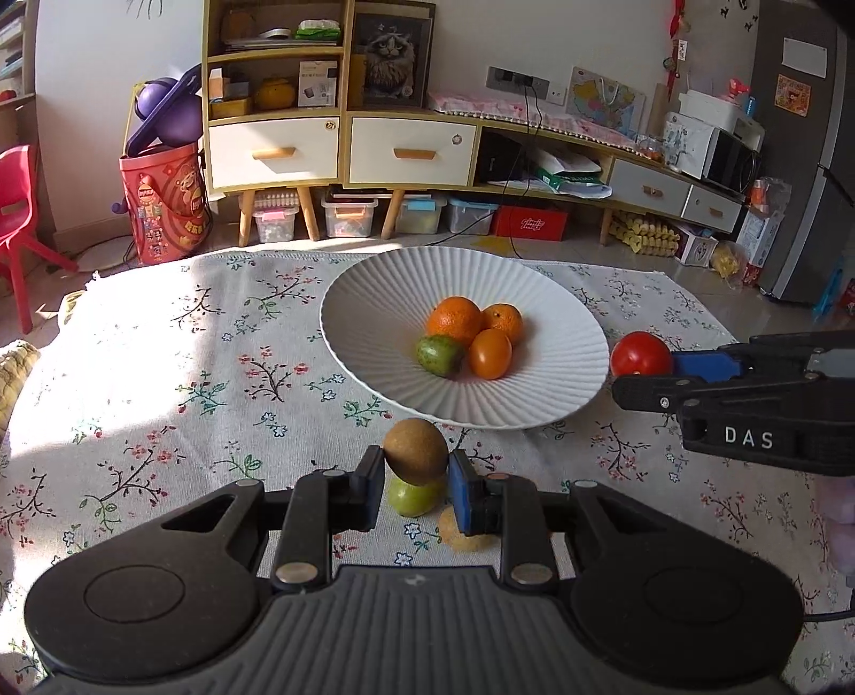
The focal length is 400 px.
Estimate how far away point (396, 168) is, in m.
1.04
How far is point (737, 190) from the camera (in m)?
1.28
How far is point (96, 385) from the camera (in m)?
0.23
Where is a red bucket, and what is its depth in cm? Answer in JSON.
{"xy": [163, 200], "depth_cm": 89.4}
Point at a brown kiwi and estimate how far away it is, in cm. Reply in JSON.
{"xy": [416, 451], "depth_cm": 14.6}
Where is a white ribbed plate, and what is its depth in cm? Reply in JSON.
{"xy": [369, 299], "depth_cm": 30.3}
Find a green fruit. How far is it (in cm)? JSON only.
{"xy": [440, 355], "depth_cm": 26.2}
